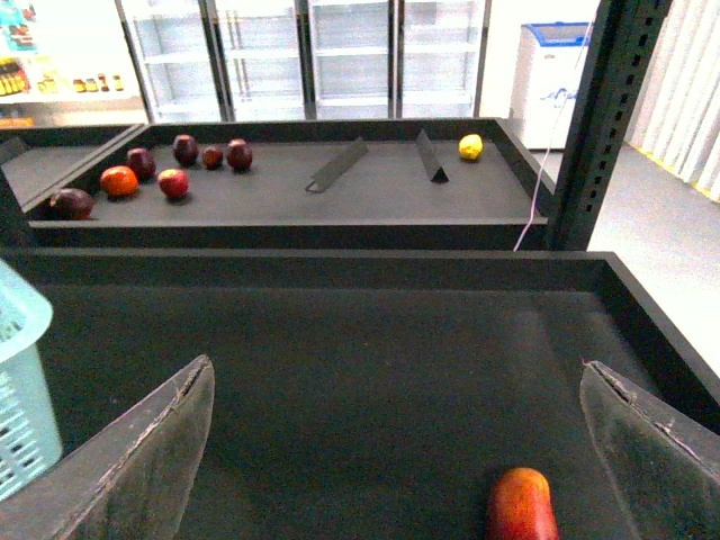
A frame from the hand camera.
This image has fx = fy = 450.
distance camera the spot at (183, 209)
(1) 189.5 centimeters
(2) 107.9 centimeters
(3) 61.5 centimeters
(2)
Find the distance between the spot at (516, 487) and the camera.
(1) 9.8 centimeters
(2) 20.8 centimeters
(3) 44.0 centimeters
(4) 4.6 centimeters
(3)
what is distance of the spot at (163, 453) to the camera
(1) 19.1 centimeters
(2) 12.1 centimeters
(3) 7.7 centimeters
(3)
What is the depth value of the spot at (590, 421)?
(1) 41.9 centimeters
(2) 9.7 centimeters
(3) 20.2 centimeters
(2)
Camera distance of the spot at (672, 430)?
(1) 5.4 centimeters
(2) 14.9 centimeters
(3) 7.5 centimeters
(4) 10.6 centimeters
(3)
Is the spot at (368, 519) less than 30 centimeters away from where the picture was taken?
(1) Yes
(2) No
(2)
